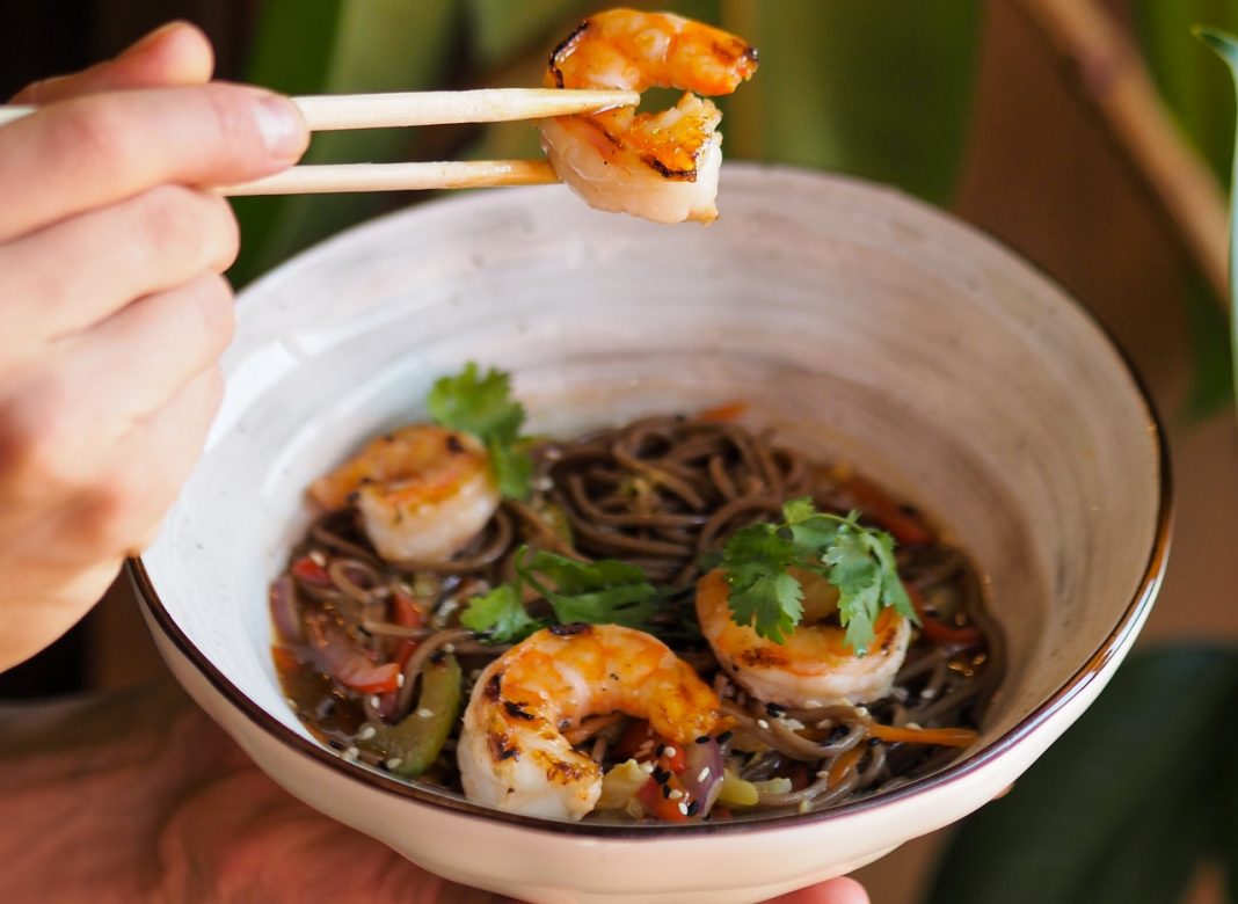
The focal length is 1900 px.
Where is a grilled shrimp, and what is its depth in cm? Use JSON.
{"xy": [559, 701], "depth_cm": 37.4}
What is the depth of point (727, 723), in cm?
38.3
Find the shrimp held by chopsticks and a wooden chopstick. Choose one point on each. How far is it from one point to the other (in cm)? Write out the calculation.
Shrimp held by chopsticks: at (645, 140), depth ≈ 36.3 cm
Wooden chopstick: at (400, 177), depth ≈ 35.6 cm
Difference in the image plane ≈ 4.7 cm
Depth difference = 36.3 - 35.6 = 0.7 cm
Straight-line distance = sqrt(difference in the image plane^2 + depth difference^2) = sqrt(4.7^2 + 0.7^2) = 4.8 cm
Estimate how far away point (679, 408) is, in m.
0.494
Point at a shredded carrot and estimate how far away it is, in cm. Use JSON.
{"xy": [924, 736], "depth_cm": 39.3}
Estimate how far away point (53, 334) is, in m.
0.300
